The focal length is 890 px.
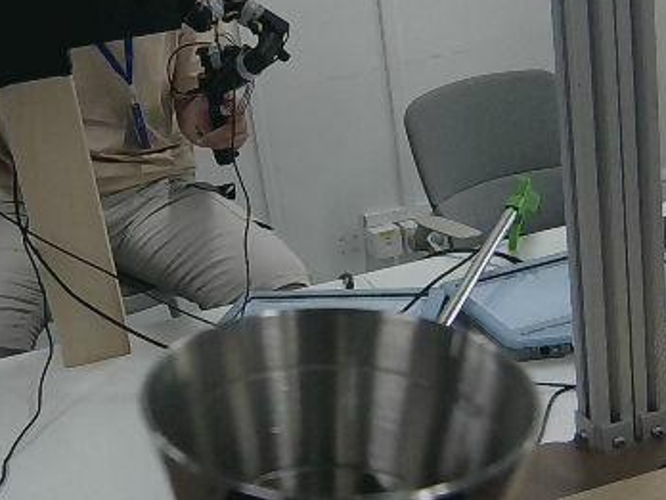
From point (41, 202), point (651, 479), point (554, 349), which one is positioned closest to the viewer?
point (651, 479)

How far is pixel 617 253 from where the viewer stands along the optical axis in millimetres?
649

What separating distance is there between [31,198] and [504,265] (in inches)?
26.40

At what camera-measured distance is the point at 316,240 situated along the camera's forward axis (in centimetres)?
272.5

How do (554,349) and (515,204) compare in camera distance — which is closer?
(554,349)

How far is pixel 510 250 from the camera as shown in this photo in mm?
1405

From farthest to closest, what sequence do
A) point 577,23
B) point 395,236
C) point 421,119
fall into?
1. point 395,236
2. point 421,119
3. point 577,23

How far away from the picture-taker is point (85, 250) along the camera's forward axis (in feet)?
3.841

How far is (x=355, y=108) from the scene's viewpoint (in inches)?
103.98

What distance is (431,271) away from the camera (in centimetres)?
135.1

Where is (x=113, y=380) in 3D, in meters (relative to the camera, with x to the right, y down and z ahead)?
(-0.287, 0.171, 1.160)

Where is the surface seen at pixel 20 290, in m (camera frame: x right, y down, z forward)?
(-0.508, 0.066, 1.415)

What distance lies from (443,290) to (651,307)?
1.814 feet

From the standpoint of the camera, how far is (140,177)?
62.87 inches

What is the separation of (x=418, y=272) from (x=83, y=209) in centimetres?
50.8

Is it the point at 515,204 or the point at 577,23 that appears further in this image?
the point at 515,204

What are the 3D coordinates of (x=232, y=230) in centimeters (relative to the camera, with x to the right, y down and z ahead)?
(-17.0, -3.2, 149.7)

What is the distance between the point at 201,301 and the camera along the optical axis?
148.5 centimetres

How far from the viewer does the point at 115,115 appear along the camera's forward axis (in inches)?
62.12

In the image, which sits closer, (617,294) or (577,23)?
(577,23)

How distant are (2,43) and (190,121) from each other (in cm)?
45.6

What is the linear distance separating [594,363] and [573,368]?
0.378 metres

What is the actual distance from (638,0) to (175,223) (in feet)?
3.444
